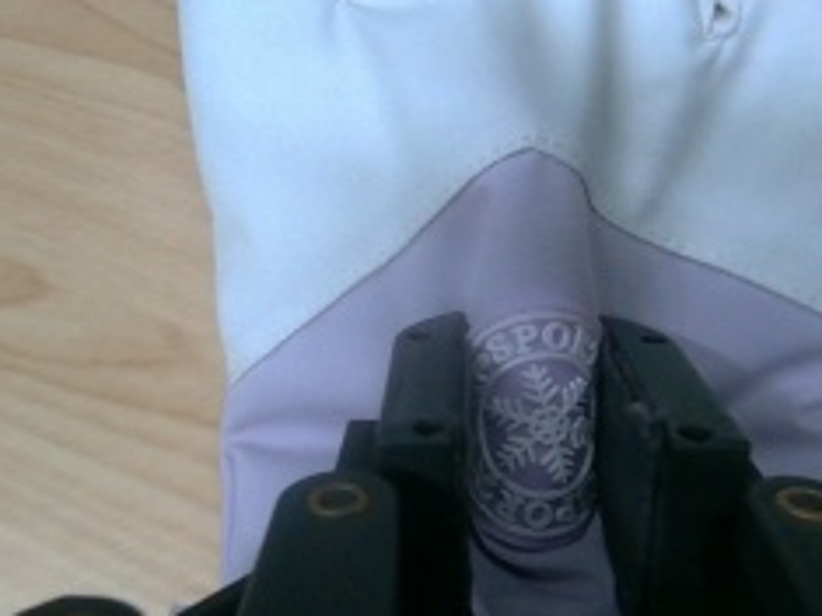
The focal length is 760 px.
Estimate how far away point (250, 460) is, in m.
0.108
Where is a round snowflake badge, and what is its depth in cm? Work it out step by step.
Pixel: (540, 348)
Endpoints: (535, 316), (535, 547)
Size in the image = 547 − 316 = 231 px
Physical size ≈ 2.8 cm
Distance = focal length × physical size / size in the image = 760 × 2.8 / 231 = 9.2 cm
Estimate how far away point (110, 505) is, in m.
0.131
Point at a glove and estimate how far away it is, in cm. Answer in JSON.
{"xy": [540, 127], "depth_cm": 10.0}
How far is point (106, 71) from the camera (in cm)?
16.5
